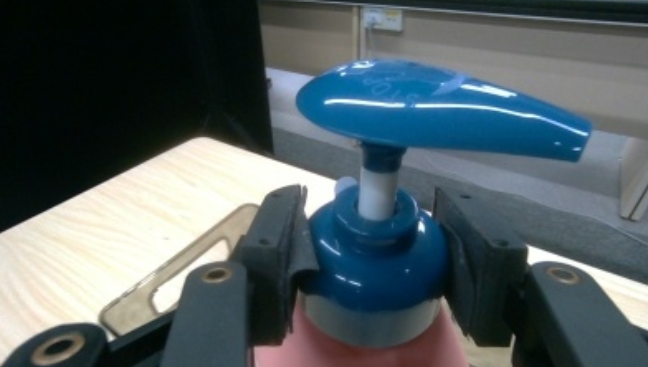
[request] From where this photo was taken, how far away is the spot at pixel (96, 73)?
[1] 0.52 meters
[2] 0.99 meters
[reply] [2] 0.99 meters
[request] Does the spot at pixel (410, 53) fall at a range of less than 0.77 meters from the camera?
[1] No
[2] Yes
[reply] [1] No
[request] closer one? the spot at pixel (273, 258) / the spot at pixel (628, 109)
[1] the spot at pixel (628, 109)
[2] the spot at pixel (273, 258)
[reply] [2] the spot at pixel (273, 258)
